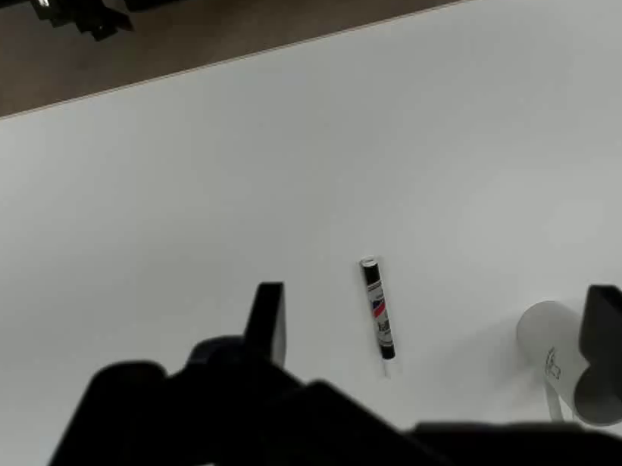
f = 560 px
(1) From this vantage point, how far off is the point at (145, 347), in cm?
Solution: 58
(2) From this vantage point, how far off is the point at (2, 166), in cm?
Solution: 51
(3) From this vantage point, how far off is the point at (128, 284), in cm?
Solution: 56
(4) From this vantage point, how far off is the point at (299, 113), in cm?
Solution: 53
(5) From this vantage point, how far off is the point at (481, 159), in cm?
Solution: 57
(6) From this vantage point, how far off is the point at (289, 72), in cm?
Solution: 52
